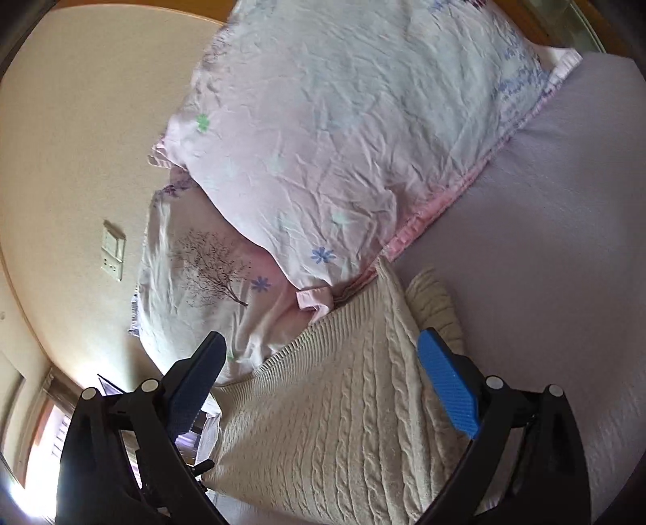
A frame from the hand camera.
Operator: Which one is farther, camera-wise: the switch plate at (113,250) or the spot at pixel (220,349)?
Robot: switch plate at (113,250)
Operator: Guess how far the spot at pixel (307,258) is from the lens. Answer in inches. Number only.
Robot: 10.7
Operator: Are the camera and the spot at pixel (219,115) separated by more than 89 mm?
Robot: yes
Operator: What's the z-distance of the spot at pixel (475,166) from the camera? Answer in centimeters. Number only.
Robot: 19.8
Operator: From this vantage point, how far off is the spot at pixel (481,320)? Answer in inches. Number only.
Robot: 5.3
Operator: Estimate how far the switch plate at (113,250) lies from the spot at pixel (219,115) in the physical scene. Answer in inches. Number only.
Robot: 19.4
